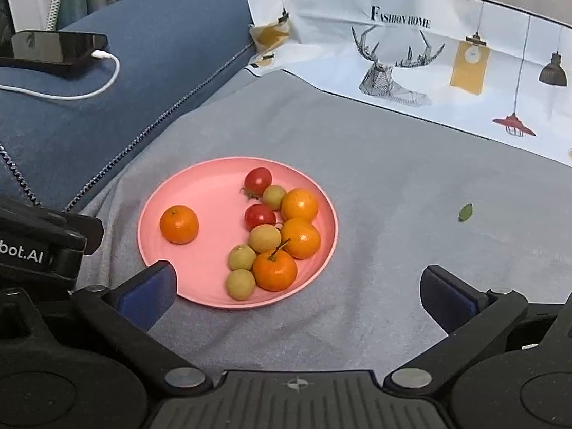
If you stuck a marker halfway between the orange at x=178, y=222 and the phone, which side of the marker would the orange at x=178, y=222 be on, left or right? right
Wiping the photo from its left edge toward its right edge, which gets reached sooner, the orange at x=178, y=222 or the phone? the phone
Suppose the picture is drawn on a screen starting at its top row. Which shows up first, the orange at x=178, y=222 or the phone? the phone
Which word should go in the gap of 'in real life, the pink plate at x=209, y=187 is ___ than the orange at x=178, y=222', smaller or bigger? bigger
